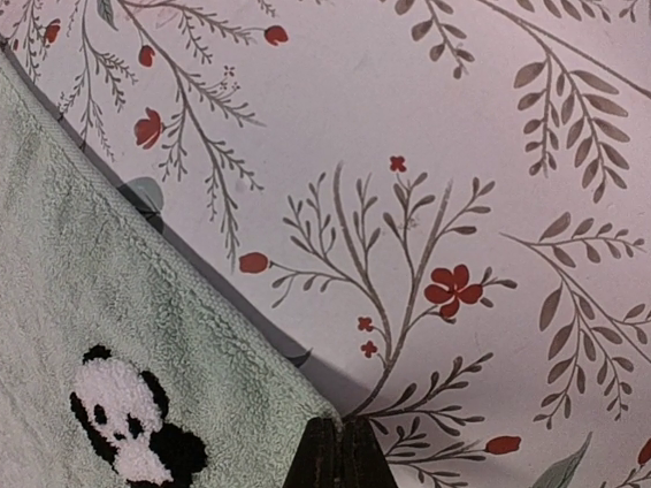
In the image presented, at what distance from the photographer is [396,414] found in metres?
0.097

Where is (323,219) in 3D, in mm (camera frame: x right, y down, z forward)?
(0, -6, 96)

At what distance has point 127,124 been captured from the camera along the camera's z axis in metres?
0.109

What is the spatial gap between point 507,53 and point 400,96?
29 millimetres

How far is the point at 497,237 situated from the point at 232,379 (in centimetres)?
7.9

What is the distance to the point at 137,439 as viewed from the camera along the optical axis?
0.113 m

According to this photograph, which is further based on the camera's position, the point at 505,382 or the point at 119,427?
the point at 119,427

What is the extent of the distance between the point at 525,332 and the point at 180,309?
0.093m

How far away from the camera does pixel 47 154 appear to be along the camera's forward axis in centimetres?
11.8

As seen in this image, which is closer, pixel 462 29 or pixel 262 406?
pixel 462 29

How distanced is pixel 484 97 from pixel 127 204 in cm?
10.5

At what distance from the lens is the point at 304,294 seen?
0.099 m

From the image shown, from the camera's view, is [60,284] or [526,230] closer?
[526,230]

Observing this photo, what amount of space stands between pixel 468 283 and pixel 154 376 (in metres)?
0.095

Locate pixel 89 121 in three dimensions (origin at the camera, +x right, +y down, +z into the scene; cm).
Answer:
(-8.1, -4.1, 11.3)

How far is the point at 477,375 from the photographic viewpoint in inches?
3.56

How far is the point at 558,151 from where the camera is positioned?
0.263ft

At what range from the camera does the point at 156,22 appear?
10.3cm

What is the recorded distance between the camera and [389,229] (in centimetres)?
9.2

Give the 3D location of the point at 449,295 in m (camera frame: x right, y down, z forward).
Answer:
(0.030, 0.012, 0.090)

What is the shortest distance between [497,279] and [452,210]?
0.065 feet
